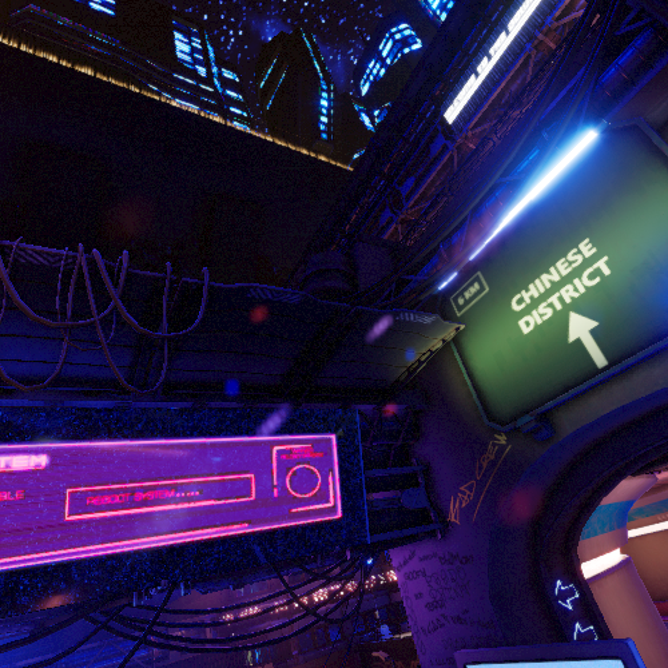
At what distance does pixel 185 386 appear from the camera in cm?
1171

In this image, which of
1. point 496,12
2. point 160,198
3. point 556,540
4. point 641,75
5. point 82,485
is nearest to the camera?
point 82,485

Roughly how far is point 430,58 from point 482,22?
4.41m

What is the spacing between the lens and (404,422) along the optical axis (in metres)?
17.0

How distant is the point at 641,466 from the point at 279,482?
13.2m

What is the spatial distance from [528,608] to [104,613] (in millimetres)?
13222

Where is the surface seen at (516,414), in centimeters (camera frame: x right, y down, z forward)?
(554, 251, 1283)

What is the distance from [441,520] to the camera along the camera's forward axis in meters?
15.6

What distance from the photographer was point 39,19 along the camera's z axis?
8438cm

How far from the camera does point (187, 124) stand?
7023 cm

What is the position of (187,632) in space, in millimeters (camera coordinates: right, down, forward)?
(-10036, 20543, 27648)

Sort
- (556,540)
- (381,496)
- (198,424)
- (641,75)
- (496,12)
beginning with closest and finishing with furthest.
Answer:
(198,424), (641,75), (556,540), (381,496), (496,12)

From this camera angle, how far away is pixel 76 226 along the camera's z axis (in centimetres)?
6235

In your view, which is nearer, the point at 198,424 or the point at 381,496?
the point at 198,424

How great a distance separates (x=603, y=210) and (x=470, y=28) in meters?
33.5

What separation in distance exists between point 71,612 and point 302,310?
9.22 m

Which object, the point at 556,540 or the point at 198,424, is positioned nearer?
the point at 198,424

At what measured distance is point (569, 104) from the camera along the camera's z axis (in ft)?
39.3

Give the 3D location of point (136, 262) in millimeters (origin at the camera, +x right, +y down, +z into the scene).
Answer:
(-32568, -11414, 71865)

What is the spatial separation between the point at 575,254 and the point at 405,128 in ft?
116

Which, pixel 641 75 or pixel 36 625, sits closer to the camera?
pixel 36 625

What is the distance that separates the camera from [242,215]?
7491 centimetres

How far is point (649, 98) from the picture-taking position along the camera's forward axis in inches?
441
